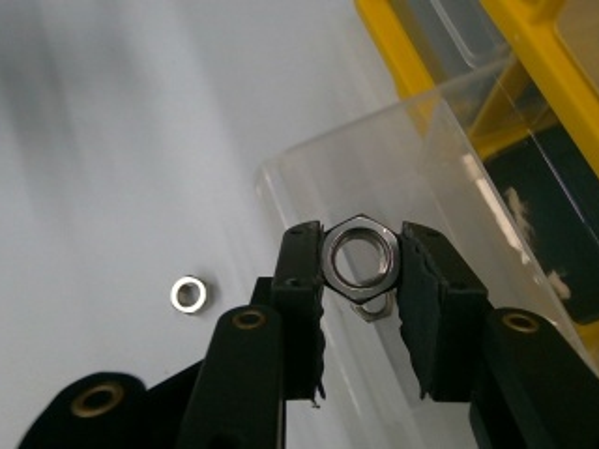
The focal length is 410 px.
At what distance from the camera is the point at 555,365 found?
56 millimetres

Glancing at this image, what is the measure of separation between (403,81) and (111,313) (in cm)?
22.9

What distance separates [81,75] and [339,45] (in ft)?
0.630

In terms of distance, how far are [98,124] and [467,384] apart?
298mm

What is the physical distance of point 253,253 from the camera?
0.833ft

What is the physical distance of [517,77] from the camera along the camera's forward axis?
0.167m

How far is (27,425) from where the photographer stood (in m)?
0.246

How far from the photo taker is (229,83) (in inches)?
11.38

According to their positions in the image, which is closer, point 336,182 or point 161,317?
point 336,182

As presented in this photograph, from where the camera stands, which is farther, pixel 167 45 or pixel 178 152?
pixel 167 45

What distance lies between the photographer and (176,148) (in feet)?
0.921

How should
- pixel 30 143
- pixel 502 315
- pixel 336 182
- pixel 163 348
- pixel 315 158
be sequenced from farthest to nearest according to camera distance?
pixel 30 143, pixel 163 348, pixel 336 182, pixel 315 158, pixel 502 315

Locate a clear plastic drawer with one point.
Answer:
[448, 159]

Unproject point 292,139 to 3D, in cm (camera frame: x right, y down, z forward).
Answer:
(-0.4, -5.7, 27.1)

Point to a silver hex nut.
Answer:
(358, 255)

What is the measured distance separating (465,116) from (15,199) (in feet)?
0.957

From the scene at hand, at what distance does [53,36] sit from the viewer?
1.055ft

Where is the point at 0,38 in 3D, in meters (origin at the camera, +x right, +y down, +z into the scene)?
(-0.232, -0.146, 0.327)

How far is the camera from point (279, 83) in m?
0.284
